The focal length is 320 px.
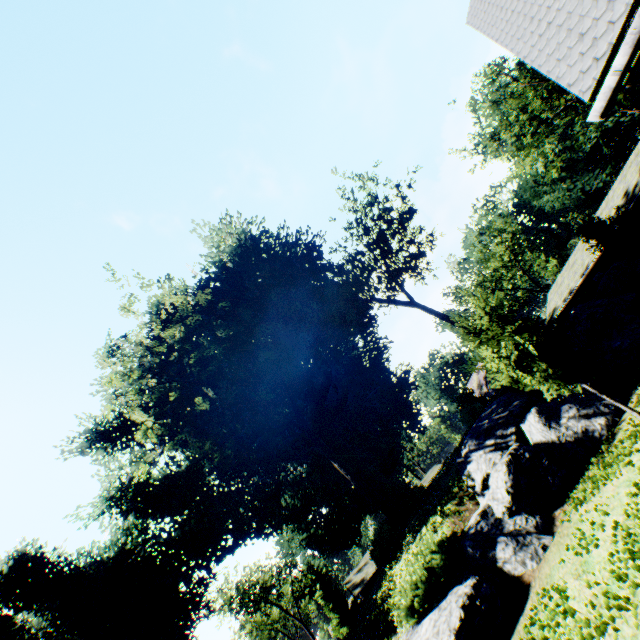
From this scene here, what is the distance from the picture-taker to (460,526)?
1098cm

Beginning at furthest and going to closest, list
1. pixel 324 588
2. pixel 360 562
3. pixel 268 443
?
pixel 324 588 → pixel 360 562 → pixel 268 443

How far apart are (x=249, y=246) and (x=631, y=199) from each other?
31.7 meters

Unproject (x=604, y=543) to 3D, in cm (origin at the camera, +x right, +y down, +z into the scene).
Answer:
(533, 419, 599)

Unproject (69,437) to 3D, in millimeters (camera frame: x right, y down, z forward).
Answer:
(-21858, 10253, 27922)

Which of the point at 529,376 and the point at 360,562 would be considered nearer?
the point at 529,376

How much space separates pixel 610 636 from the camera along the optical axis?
173 inches

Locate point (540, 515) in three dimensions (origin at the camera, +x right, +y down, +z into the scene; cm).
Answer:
(629, 558, 913)

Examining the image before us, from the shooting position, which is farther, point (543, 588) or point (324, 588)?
point (324, 588)

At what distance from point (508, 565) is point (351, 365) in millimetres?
32157

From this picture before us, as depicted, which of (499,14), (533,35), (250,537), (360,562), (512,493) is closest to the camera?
(533,35)

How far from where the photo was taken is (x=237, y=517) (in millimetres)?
23953

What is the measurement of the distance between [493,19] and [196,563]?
100.0 ft

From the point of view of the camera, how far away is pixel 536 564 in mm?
8102

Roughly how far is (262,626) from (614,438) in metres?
87.7

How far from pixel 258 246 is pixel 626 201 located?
103 ft

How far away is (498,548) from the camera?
884cm

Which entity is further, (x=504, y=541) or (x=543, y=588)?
(x=504, y=541)

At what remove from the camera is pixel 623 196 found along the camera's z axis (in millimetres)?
28312

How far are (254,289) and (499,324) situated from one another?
19.9 m

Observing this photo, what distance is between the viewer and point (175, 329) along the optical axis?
21.2m

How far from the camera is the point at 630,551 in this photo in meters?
5.07

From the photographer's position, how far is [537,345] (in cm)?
823
